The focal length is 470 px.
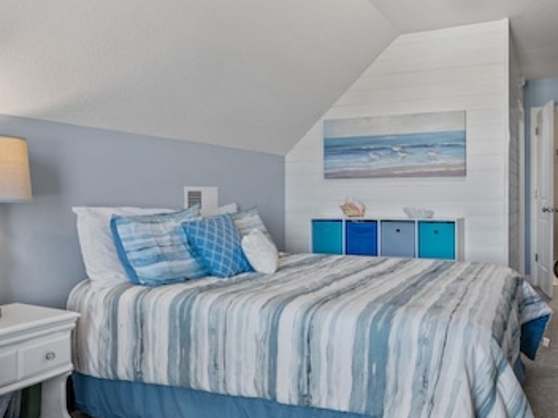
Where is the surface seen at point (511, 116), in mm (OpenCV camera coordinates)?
(2080, -831, 3899)

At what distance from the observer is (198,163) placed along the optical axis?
141 inches

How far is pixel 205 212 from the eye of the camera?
142 inches

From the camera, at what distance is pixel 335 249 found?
4.18m

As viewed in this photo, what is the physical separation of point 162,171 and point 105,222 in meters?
0.73

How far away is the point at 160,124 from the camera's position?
3.21 m

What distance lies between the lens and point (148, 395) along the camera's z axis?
230cm

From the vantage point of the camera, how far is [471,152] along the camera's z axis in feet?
12.3

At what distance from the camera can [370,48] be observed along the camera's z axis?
3948 millimetres

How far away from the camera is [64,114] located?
2.71 m

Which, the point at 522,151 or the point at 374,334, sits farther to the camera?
the point at 522,151

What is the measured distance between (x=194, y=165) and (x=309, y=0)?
1402mm

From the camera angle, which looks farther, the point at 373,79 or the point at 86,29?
the point at 373,79

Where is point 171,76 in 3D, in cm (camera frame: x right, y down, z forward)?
(-61, -79, 295)

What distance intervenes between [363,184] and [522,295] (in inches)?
78.7

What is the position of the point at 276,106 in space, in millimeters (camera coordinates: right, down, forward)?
(6, -833, 3886)

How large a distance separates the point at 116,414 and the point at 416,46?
3.49 m

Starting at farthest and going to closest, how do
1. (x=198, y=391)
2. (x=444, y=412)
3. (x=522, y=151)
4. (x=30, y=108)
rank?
(x=522, y=151) > (x=30, y=108) > (x=198, y=391) > (x=444, y=412)

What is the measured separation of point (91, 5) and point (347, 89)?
8.13ft

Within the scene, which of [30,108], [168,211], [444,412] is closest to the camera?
[444,412]

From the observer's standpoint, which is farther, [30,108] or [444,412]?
[30,108]

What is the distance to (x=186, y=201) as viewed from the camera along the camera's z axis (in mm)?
3469

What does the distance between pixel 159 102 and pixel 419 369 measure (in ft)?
7.41
